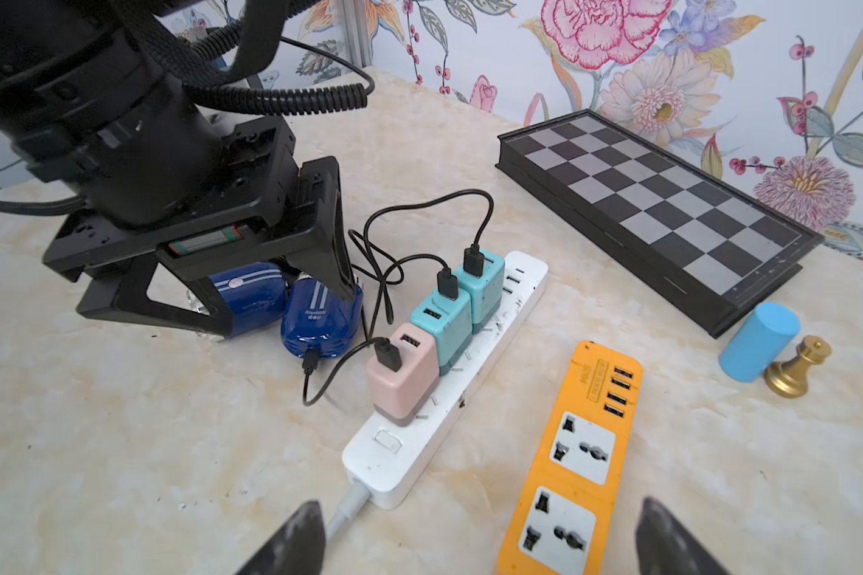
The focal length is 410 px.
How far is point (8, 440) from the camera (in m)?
0.263
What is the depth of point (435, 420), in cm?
26.2
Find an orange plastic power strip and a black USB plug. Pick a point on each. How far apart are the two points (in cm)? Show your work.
Orange plastic power strip: pixel (556, 538), depth: about 21.5 cm
Black USB plug: pixel (385, 351), depth: about 22.1 cm
Offset across the image: about 12.9 cm
Depth offset = 22.1 - 21.5 = 0.6 cm
Total distance = sqrt(offset across the image^2 + depth offset^2) = sqrt(12.9^2 + 0.6^2) = 12.9 cm
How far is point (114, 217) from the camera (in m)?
0.156
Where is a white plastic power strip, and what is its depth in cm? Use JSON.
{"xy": [390, 453], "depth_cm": 24.6}
